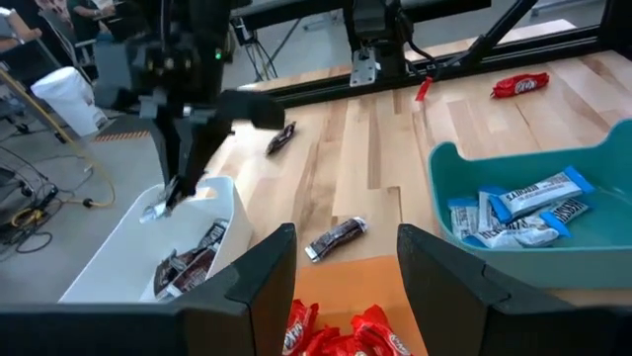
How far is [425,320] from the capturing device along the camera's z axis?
85 mm

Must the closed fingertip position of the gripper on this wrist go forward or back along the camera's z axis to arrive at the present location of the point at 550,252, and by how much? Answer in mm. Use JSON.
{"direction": "forward", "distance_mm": 108}

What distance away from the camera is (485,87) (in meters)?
0.543

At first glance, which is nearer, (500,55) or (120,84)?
(120,84)

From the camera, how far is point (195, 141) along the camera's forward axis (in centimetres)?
29.0

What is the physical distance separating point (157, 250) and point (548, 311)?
1.486ft

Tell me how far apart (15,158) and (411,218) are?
174.64 inches

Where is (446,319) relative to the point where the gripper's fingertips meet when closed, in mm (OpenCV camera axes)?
(19, 13, -36)

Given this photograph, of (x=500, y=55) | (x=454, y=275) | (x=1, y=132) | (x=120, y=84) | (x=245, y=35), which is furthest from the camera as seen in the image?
(x=1, y=132)

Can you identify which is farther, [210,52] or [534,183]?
[534,183]

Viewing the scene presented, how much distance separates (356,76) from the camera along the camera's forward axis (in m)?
0.654

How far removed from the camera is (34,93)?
3.212 m

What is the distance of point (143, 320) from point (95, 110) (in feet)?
14.319

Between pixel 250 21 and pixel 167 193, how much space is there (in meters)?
0.831

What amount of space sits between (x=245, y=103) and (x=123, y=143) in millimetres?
3379

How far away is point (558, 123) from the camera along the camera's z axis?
429 mm

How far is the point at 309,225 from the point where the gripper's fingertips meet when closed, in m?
0.301

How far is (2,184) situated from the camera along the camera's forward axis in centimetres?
281.3

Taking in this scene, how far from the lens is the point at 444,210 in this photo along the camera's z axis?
0.340 metres

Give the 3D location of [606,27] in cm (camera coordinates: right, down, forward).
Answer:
(47.0, -25.1, 51.8)

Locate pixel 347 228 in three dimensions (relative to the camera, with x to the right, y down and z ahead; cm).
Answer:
(3.3, 5.5, 37.0)

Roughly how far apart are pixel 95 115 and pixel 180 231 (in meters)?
3.929

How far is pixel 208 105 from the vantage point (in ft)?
0.933

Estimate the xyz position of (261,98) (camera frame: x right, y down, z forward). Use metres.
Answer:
(-0.047, -0.068, 0.263)

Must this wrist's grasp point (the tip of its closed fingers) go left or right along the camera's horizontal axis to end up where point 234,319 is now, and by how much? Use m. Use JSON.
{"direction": "left", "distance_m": 0.024}

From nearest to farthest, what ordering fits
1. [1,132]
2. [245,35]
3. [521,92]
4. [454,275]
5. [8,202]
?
[454,275]
[521,92]
[245,35]
[8,202]
[1,132]

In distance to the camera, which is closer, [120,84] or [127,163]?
[120,84]
